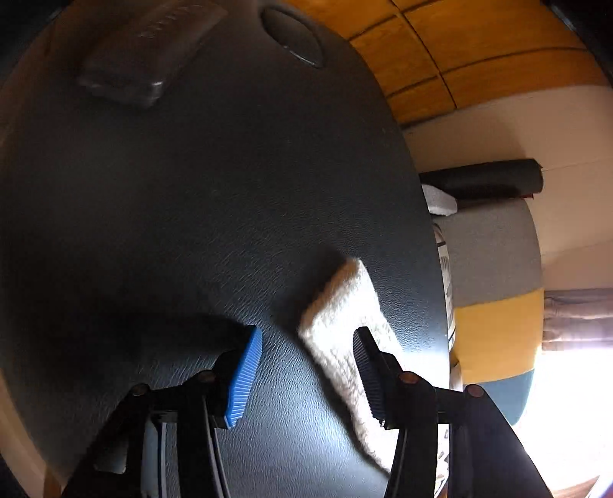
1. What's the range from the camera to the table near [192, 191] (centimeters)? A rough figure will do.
Close to 11 centimeters.
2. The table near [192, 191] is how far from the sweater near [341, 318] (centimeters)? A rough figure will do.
They're about 13 centimeters apart.
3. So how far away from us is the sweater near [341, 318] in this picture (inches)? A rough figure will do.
The camera is 6 inches from the sweater near [341, 318].
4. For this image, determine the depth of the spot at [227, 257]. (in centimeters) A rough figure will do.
12 centimeters, roughly.
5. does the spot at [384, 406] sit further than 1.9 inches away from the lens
yes
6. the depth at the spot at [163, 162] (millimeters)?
94 millimeters from the camera.
